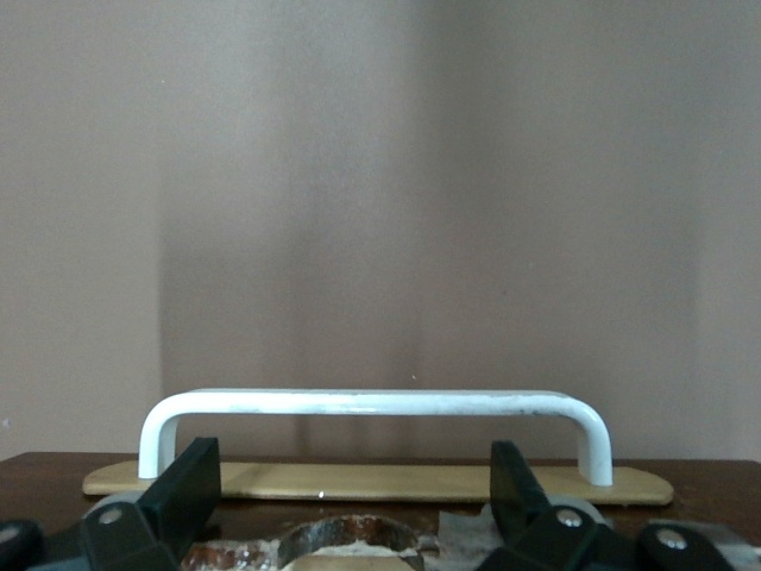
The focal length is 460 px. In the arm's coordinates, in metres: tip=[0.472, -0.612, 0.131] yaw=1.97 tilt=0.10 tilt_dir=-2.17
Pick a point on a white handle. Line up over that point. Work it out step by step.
White handle: pixel (375, 406)
Where the gripper would land: (355, 464)
Offset right in the image ~ 0.009 m
Offset up in the image ~ 0.023 m
Image right, in the arm's axes = (cos(yaw), sin(yaw)) = (cos(1.97), sin(1.97)) = (-0.389, 0.921)
Image up, in the arm's axes = (-sin(yaw), cos(yaw)) = (-0.921, -0.389)
Move = offset right * image right + offset up * image up = 0.009 * (-0.389, 0.921) + 0.023 * (-0.921, -0.389) = (-0.025, -0.001) m
Target = tip + move = (0.472, -0.612) + (-0.025, -0.001) = (0.447, -0.613) m
Distance to move = sqrt((-0.025)**2 + (-0.001)**2) = 0.025 m
Lined up before moving (within 0.02 m)? 0.025 >= 0.02, so no
